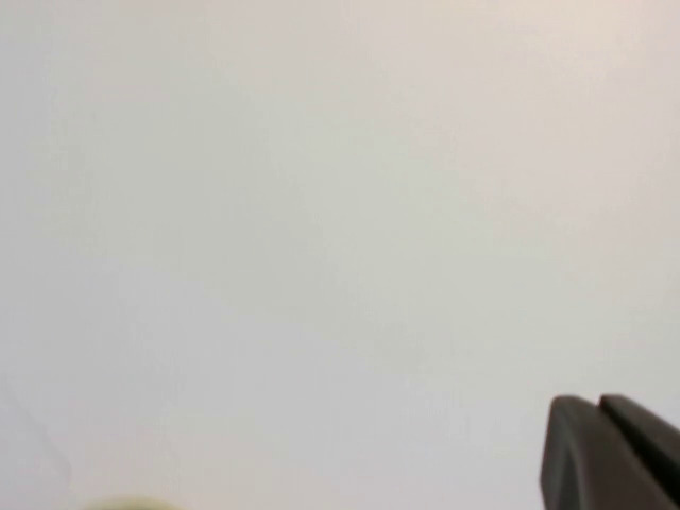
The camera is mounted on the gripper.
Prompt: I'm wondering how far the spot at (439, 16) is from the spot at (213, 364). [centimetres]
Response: It's about 27.0 centimetres.

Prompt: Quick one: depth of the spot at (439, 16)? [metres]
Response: Estimated at 0.394 metres.

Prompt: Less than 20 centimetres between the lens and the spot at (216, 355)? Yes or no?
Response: no

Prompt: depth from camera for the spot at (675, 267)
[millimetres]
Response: The depth is 406 millimetres.

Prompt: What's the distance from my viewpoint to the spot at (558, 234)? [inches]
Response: Close to 16.1 inches.

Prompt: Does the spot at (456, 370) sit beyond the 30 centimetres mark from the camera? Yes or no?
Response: yes

